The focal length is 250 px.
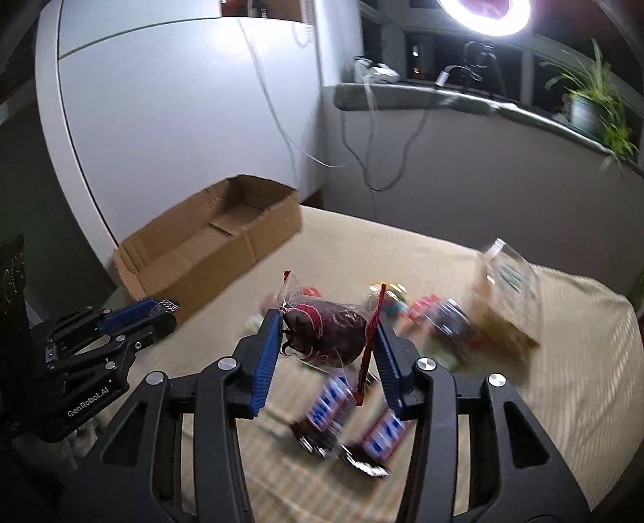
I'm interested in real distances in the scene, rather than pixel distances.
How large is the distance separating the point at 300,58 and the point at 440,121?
38.6 cm

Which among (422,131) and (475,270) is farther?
(422,131)

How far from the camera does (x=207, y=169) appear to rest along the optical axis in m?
0.41

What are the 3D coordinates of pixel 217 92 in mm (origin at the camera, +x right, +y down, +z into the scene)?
(-197, -300, 359)

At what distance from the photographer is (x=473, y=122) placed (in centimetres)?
44.0

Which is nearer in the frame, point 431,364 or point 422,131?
point 431,364

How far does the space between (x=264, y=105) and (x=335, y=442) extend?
0.59m

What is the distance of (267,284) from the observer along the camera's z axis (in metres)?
0.29

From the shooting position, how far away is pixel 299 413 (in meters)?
0.17

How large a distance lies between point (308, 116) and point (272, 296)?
536mm

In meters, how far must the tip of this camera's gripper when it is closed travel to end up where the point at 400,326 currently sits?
0.13

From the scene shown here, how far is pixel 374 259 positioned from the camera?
0.31 m

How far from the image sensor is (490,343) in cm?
19.9

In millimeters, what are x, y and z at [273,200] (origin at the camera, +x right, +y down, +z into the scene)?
(-82, -86, 390)

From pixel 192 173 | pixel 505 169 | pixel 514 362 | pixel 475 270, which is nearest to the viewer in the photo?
pixel 514 362

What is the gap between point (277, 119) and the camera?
0.52 metres

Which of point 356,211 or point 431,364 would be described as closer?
point 431,364

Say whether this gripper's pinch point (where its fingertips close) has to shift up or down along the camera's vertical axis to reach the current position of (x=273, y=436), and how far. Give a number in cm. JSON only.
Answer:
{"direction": "down", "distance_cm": 11.0}

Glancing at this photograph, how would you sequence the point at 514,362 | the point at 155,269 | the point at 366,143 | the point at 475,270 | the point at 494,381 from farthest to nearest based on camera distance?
the point at 366,143 → the point at 155,269 → the point at 475,270 → the point at 514,362 → the point at 494,381

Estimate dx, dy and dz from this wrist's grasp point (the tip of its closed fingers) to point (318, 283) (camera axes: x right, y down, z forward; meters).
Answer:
(-0.007, -0.002, 0.158)

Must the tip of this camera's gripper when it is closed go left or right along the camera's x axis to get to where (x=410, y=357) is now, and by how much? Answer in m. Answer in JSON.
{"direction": "right", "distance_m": 0.030}

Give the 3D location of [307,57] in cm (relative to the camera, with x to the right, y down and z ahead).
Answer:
(-4.2, -52.3, 50.7)

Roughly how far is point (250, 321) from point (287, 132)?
48.5 cm

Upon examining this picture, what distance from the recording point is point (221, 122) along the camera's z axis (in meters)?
0.40

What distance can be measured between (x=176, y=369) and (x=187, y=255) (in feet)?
0.62

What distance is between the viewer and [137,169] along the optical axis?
0.29m

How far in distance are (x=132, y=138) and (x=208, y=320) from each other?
298 millimetres
